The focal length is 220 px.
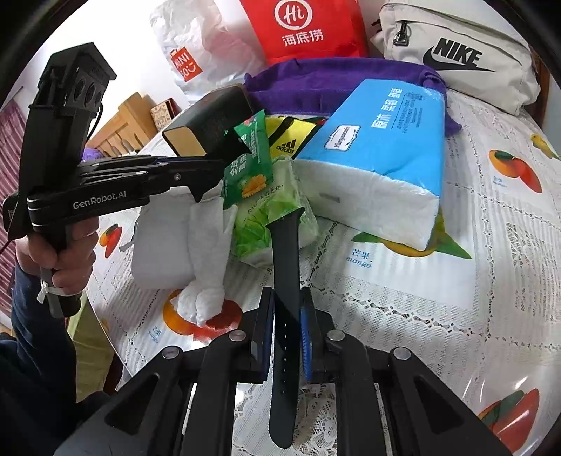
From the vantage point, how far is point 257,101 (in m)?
0.278

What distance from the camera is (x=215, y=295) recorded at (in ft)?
0.428

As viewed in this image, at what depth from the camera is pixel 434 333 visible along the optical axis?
0.093 meters

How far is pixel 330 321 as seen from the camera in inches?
3.62

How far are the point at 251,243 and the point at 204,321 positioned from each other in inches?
2.42

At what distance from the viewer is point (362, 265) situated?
0.131 metres

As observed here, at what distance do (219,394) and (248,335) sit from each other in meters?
0.031

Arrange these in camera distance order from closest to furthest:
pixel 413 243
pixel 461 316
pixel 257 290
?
pixel 461 316 < pixel 413 243 < pixel 257 290

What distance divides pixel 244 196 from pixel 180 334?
0.117 meters

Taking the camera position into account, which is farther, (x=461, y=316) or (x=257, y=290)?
(x=257, y=290)

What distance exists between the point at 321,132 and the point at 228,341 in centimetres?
13.1

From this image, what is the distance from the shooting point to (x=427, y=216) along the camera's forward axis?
98 mm

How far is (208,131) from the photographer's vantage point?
0.793 ft

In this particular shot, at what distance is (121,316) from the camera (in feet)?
0.549

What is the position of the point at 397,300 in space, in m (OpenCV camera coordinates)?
(0.066, 0.036, 0.112)

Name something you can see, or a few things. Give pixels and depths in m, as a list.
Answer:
- pale green tissue pack (270, 214): 0.136 m
- white cloth bag (164, 245): 0.134 m
- long black strap (286, 259): 0.114 m

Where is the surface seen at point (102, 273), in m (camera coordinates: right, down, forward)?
(-0.256, 0.048, 0.219)
